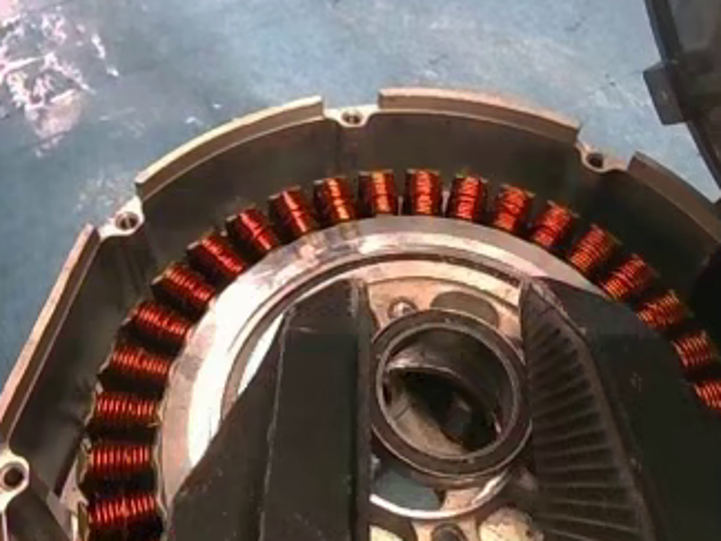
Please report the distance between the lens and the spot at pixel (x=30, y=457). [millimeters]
around 96 mm
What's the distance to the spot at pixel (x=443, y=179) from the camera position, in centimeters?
around 12.1 cm
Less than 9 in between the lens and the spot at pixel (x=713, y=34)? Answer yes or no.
yes
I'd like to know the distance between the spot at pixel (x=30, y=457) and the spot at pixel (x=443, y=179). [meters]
around 0.063 m
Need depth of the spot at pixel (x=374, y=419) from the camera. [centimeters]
around 9.7 cm
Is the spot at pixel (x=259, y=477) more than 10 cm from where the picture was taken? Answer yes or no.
no
